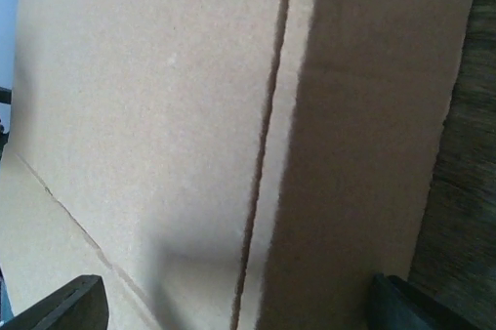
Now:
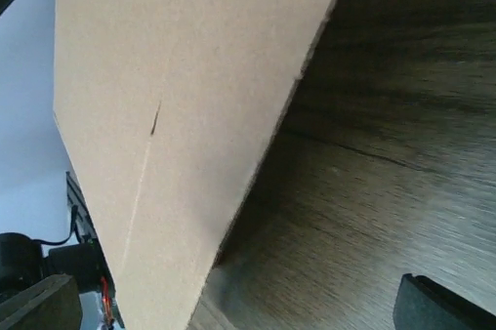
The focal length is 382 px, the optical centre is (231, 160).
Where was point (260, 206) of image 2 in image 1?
hidden
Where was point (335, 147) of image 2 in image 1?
hidden
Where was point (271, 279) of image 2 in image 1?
hidden
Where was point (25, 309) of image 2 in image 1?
on the gripper
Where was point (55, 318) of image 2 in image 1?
on the gripper
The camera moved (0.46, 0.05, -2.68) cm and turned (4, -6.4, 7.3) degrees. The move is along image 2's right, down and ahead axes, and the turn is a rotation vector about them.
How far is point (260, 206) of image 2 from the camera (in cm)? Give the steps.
Match in image 1: hidden, so can't triangulate
Depth by eye ≈ 20.1 cm
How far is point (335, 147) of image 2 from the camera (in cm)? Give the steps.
Match in image 1: hidden, so can't triangulate
Depth by eye ≈ 15.5 cm
